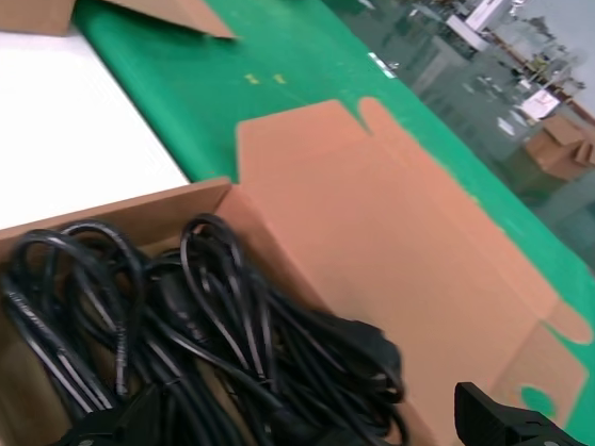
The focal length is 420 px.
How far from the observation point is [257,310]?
0.227 meters

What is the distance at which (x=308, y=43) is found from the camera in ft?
2.245

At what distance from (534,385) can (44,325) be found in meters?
0.324

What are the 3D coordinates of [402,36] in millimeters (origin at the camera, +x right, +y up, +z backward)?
(1064, 1893, -4261)

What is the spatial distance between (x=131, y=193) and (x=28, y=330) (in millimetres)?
153

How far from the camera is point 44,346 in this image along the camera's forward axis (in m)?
0.183

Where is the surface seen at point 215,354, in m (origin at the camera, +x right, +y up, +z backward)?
(-0.043, -0.070, -0.220)

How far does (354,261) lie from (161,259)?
148 millimetres

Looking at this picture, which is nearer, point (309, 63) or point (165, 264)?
point (165, 264)

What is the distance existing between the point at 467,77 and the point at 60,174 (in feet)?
15.817

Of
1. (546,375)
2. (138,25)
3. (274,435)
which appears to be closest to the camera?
(274,435)

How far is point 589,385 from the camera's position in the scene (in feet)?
1.514

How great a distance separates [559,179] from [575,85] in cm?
321.7

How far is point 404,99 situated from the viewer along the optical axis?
748 mm

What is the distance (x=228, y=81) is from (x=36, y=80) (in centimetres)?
20.0

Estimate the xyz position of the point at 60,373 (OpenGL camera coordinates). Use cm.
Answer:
(-10.7, -6.8, -18.3)

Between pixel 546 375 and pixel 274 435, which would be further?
pixel 546 375

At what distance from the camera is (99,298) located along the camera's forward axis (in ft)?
0.688

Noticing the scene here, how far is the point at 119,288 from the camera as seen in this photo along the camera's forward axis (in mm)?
221

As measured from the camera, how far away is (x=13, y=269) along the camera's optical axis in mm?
197

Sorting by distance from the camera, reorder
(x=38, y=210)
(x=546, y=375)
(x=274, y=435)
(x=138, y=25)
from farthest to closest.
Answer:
(x=138, y=25) → (x=546, y=375) → (x=38, y=210) → (x=274, y=435)

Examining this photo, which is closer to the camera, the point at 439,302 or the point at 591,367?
the point at 439,302

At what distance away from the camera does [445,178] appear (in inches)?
16.77
